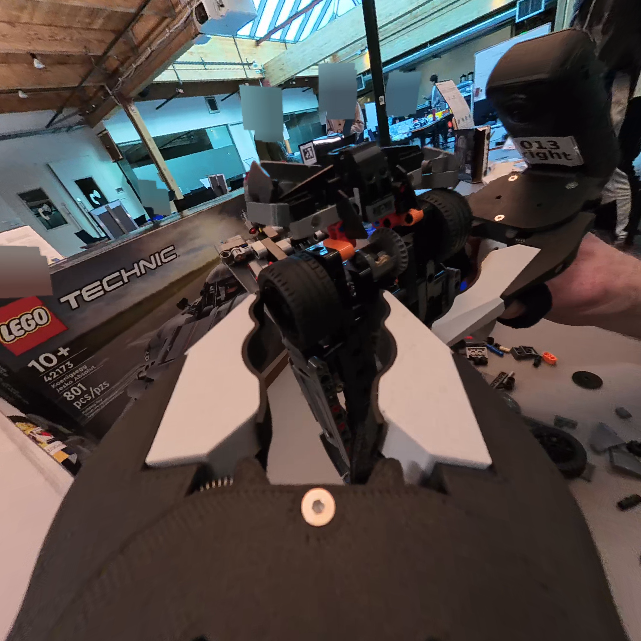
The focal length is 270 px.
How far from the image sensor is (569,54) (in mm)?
126

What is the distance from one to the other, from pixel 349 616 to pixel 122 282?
33.4cm

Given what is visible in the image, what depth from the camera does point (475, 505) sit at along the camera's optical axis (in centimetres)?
5.3

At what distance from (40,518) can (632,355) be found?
0.548 meters

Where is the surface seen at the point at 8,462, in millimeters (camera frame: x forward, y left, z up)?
(178, 207, -94)

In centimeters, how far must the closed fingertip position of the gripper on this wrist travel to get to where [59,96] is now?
789.7

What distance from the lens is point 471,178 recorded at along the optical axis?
1.533 m

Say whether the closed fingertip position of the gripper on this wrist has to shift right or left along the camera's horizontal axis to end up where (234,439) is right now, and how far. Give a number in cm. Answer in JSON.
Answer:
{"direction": "left", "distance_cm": 2.1}

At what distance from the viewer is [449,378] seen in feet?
0.266

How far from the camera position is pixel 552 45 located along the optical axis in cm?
13.1

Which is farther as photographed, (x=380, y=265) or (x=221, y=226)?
(x=221, y=226)

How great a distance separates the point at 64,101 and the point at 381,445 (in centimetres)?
796.3

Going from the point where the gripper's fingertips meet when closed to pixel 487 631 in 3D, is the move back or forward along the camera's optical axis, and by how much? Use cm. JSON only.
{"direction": "back", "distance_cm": 11.5}

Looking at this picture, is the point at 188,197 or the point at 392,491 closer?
the point at 392,491

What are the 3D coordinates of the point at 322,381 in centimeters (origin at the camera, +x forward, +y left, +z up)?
(14.7, -0.1, -3.3)

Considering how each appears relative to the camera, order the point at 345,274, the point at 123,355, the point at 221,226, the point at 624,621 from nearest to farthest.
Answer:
the point at 345,274, the point at 624,621, the point at 123,355, the point at 221,226

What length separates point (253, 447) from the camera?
72mm

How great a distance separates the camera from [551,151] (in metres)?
0.174

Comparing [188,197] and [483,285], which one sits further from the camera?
[188,197]

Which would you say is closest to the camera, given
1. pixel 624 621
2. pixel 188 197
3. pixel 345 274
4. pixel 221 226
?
pixel 345 274

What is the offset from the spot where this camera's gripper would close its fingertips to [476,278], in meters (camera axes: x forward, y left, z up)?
(0.030, -0.105, 0.013)

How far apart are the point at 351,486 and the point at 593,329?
45.4cm

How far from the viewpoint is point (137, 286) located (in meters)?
0.295

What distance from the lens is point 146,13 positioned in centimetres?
367.6

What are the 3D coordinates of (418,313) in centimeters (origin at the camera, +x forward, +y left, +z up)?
(17.6, -6.4, 0.4)

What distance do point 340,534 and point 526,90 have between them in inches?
8.38

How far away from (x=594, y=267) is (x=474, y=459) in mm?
214
